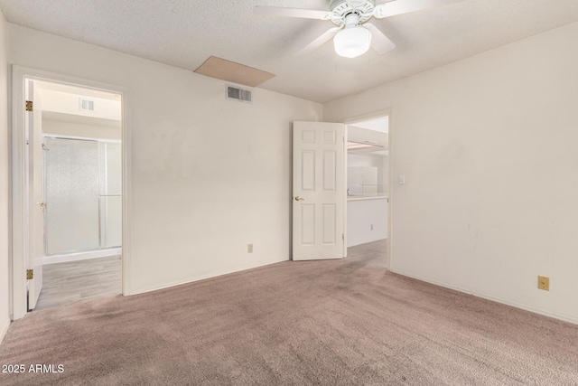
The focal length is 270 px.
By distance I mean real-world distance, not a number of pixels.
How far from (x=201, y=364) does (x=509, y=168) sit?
305 centimetres

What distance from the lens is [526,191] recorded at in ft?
8.04

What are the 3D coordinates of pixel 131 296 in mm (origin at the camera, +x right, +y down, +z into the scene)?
(-1609, 1051, 2766)

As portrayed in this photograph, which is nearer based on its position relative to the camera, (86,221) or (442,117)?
(442,117)

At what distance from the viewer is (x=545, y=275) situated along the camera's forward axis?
2.36 metres

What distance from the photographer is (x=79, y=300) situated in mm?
2697

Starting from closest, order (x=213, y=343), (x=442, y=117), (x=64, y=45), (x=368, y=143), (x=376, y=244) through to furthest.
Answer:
(x=213, y=343)
(x=64, y=45)
(x=442, y=117)
(x=376, y=244)
(x=368, y=143)

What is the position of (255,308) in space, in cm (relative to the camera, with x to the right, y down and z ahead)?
(-31, 106, 249)

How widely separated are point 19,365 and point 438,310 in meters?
3.14

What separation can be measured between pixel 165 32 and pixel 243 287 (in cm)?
259

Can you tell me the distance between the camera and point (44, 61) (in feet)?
7.78

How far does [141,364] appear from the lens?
1.71 meters

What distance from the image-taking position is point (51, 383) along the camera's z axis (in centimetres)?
155

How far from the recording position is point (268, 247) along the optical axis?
12.8 ft

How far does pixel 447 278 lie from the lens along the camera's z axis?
9.81ft

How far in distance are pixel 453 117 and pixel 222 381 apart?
3.18 metres

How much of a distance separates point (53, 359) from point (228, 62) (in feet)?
9.48

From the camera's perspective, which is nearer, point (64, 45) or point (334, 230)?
point (64, 45)

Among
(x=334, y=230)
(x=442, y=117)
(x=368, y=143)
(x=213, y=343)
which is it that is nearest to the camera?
(x=213, y=343)

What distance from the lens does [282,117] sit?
4012 mm

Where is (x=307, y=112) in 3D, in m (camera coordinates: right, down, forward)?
(0.30, -1.29, 4.35)

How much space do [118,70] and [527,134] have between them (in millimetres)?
3925

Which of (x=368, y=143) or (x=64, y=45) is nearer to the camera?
(x=64, y=45)
